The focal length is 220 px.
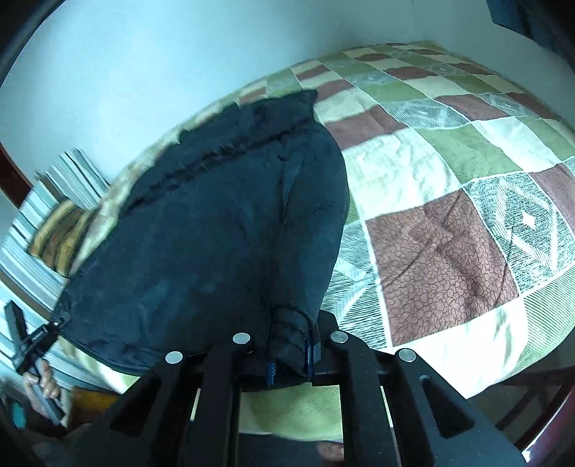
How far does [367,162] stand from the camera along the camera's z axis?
20.6cm

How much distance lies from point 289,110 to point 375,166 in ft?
0.63

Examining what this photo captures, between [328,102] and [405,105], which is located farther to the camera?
[328,102]

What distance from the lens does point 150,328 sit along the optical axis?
0.540 ft

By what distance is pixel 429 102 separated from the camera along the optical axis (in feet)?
0.75

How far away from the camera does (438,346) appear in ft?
0.32

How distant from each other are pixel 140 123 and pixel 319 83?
864mm

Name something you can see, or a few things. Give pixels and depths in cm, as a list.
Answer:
- bed (449, 180): 15.0 cm

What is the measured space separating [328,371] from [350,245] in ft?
0.36

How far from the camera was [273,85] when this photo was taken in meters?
0.52

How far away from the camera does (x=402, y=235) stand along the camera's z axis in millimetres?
147

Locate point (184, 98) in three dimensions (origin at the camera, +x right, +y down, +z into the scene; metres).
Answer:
(-0.444, -0.593, 0.697)

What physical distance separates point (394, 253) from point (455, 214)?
6.1 centimetres

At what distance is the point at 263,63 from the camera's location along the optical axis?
0.61 meters

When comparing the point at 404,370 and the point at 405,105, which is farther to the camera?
the point at 405,105

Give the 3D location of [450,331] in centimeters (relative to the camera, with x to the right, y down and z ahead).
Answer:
(9.6, 5.4, 9.8)

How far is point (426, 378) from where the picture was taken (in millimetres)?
55

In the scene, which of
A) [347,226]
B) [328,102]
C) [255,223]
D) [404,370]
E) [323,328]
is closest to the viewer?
[404,370]
